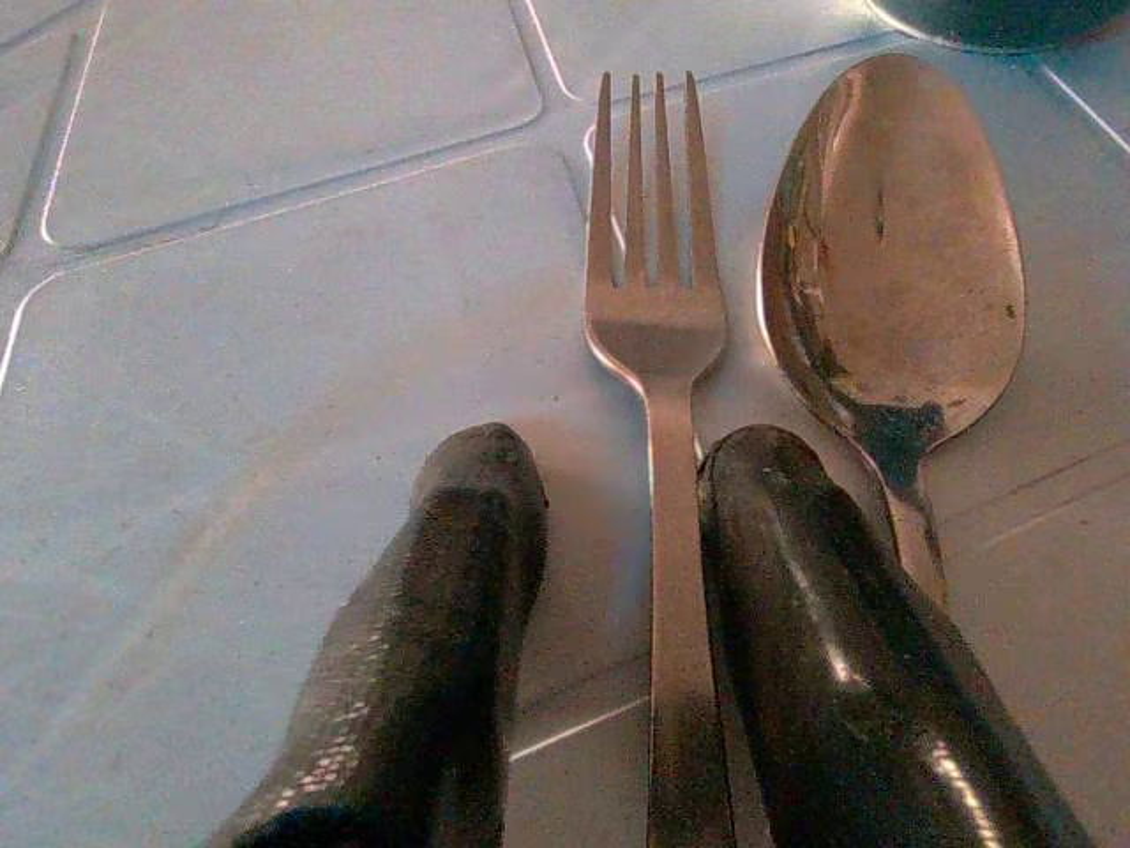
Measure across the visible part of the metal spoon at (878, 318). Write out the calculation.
Real size ≈ 4.0 cm
Opposite edges: (763, 318), (1024, 318)
Size in the image = 1024 − 763 = 261 px
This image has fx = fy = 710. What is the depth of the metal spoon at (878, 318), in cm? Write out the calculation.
Depth = focal length × real size ÷ size in the image = 710 × 4.0 ÷ 261 = 10.9 cm
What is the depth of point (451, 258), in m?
0.121
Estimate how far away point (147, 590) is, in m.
0.096
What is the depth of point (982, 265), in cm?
10.9
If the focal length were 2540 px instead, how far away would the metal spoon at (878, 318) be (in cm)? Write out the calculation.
Depth = focal length × real size ÷ size in the image = 2540 × 4.0 ÷ 261 = 38.9 cm
